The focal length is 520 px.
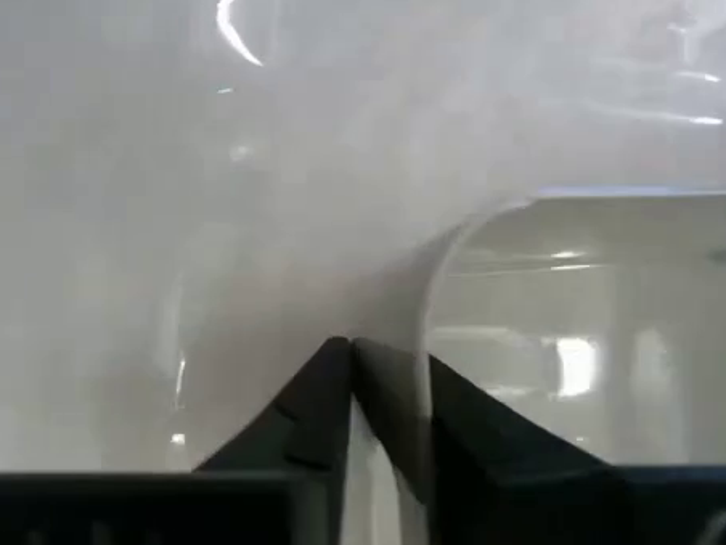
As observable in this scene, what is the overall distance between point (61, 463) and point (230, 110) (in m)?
0.122

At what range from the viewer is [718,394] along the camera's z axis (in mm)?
179

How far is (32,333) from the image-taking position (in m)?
0.150

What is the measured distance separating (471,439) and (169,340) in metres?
0.117

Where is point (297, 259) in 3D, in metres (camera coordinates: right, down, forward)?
(-0.022, -0.004, 0.173)

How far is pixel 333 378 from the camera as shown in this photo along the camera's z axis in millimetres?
86

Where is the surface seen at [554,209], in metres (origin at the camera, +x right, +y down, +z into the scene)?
(0.063, -0.021, 0.178)

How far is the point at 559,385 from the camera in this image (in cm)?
16.9

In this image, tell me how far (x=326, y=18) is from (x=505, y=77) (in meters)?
0.070

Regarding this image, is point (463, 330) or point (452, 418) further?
point (463, 330)

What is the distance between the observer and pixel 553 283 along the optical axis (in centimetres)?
17.2

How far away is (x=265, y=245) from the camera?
0.171m

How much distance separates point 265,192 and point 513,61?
0.108 meters

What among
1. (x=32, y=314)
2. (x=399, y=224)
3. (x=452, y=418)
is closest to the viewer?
(x=452, y=418)

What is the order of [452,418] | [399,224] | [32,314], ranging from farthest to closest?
[399,224]
[32,314]
[452,418]

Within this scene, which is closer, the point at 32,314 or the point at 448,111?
the point at 32,314

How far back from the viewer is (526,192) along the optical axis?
0.195 meters

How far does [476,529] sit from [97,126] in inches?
6.36

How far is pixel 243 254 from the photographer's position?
0.169m

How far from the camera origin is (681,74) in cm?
22.1

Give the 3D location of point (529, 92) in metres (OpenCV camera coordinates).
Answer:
(0.062, -0.068, 0.203)
